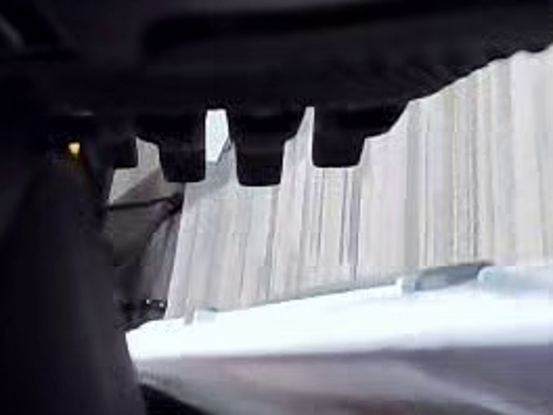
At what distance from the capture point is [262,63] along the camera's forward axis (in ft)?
0.221

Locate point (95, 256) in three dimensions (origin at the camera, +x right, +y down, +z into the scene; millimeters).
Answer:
(-20, 6, 68)

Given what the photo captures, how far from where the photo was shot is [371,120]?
0.111 metres

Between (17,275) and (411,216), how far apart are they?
2.877 feet

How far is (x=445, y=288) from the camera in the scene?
0.583 ft

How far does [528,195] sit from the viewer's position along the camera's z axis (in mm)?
783

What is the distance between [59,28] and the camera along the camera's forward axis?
0.059m

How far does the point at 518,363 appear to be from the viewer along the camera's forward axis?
0.152m

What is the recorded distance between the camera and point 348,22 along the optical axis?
64mm

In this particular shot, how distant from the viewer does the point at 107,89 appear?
66 millimetres

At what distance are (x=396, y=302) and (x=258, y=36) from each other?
128mm

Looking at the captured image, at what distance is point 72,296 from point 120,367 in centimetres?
1.4

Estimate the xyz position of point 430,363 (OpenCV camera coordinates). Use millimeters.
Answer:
(38, 39, 166)

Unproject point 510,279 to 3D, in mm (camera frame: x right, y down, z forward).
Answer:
(56, 18, 169)

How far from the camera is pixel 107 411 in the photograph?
0.068 m

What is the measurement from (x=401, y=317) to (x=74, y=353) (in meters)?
0.125
